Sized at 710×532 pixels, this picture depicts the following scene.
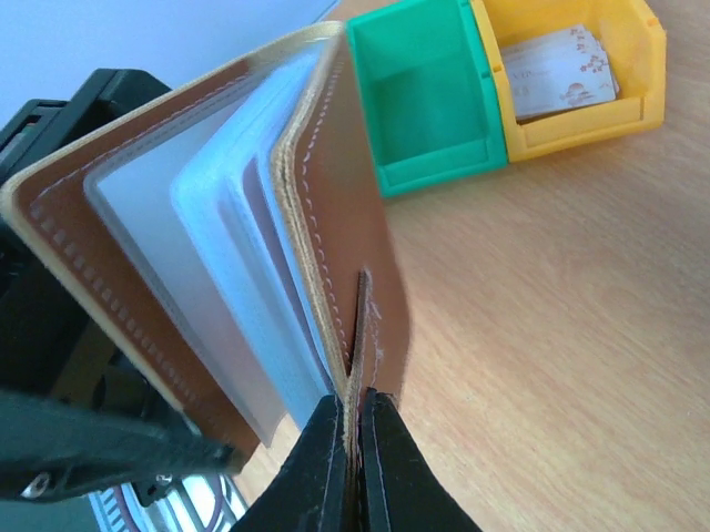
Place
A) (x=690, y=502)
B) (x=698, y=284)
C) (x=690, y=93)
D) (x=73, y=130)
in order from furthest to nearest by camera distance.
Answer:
(x=690, y=93)
(x=698, y=284)
(x=690, y=502)
(x=73, y=130)

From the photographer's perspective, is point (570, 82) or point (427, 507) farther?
point (570, 82)

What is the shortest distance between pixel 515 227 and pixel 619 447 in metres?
0.184

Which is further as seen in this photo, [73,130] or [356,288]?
[73,130]

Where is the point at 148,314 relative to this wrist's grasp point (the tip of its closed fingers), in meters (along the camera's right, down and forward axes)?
(-0.046, -0.022, 0.000)

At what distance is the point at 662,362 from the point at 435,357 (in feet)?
0.535

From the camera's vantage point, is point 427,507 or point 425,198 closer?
point 427,507

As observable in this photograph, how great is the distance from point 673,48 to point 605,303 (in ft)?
0.824

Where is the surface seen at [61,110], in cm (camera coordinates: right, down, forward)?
(-9.9, -5.2, 14.7)

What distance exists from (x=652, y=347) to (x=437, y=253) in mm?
178

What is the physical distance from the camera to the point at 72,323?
153 mm

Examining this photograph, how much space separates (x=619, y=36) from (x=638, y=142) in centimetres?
9.1

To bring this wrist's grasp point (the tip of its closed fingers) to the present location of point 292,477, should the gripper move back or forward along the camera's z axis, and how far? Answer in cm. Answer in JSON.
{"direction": "back", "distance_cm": 3.5}

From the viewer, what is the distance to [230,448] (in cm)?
11.4

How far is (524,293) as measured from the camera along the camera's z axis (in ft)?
1.178

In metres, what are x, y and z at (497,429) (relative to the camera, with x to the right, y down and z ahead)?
(0.111, 0.127, 0.330)

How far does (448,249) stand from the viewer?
0.395 metres

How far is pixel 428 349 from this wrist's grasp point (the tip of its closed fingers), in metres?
0.284

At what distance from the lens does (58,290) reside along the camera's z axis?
0.150 metres

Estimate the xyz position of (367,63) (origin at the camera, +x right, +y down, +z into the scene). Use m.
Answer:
(0.017, -0.212, 0.463)

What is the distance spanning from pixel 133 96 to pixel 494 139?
29.4 cm

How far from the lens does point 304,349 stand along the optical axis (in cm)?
8.9

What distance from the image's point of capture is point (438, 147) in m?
0.433

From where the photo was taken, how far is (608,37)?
0.385 meters

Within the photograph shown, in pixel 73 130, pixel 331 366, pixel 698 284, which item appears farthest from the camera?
pixel 698 284

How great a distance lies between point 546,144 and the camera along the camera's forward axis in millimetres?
361

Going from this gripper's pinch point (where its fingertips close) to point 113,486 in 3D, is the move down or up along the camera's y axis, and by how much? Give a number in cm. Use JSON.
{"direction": "down", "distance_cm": 3.4}
